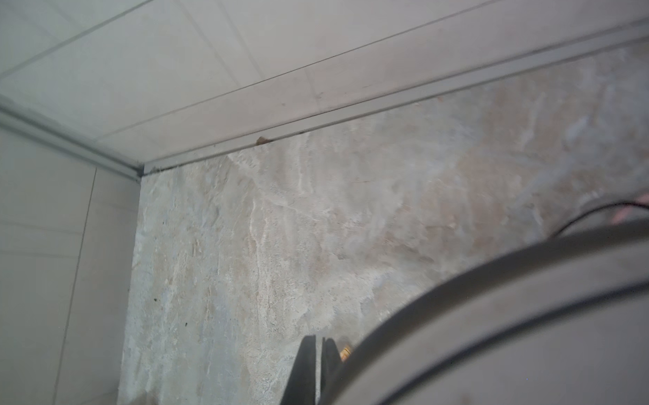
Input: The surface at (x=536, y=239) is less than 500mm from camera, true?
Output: Yes
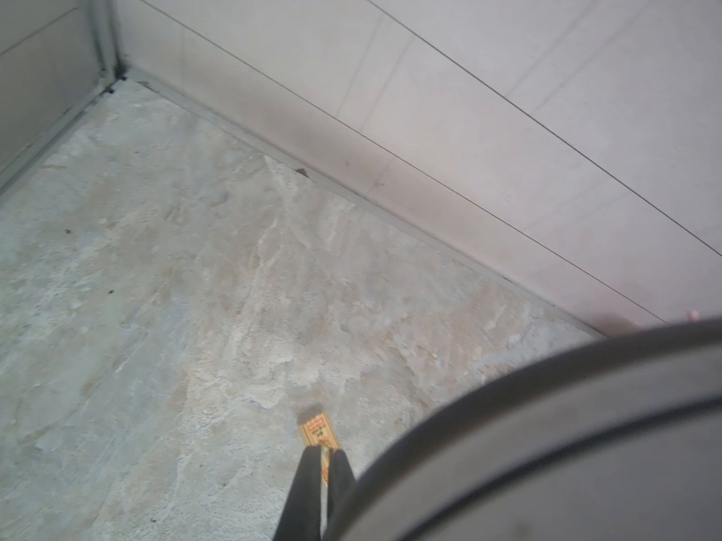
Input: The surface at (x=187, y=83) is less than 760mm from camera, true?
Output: Yes
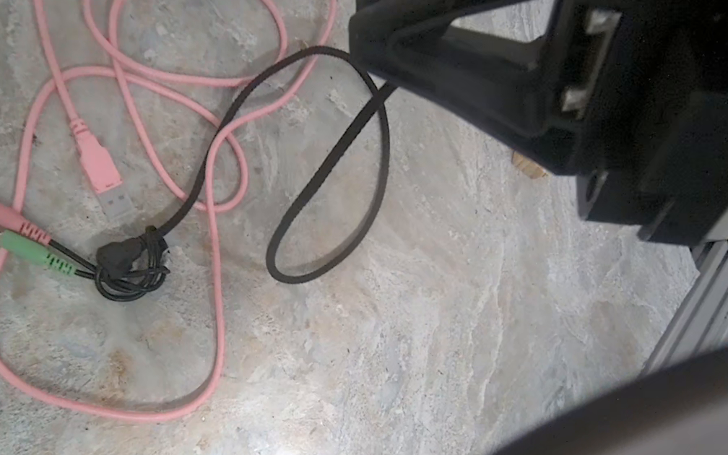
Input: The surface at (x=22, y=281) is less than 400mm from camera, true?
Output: Yes
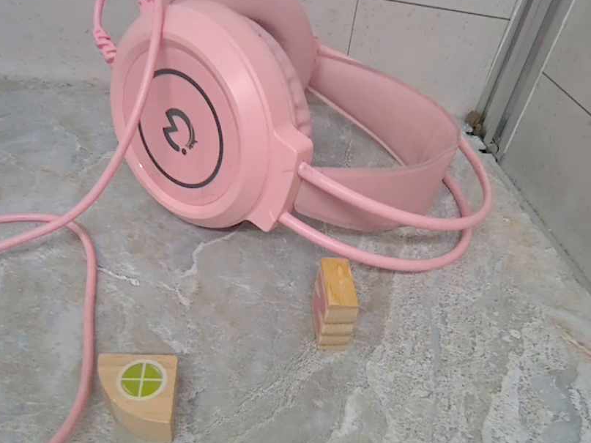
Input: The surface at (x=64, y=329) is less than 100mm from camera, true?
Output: No
